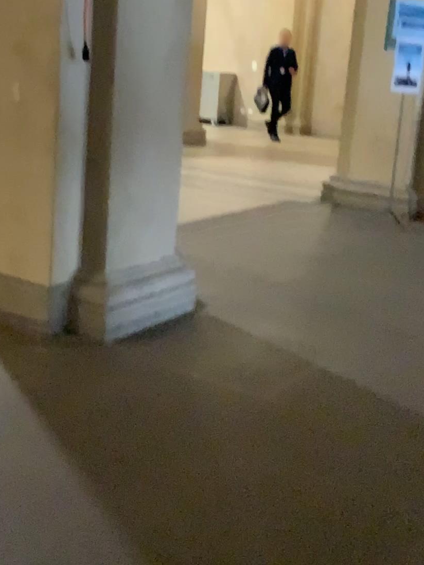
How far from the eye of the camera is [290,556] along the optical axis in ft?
7.24

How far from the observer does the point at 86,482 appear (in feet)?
8.12

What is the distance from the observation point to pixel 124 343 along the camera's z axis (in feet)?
12.0

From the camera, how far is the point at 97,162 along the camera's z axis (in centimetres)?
356

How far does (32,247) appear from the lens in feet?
11.8

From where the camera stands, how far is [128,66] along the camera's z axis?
3.56 metres

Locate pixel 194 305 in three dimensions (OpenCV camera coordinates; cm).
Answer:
(-9, 11, 421)

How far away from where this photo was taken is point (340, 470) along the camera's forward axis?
267cm

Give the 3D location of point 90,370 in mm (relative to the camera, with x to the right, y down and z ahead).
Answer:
(-483, 347, 3306)

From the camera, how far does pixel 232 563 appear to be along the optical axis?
2156 millimetres

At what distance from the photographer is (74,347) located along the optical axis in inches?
140

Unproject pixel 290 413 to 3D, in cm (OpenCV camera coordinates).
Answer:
(28, 47, 305)
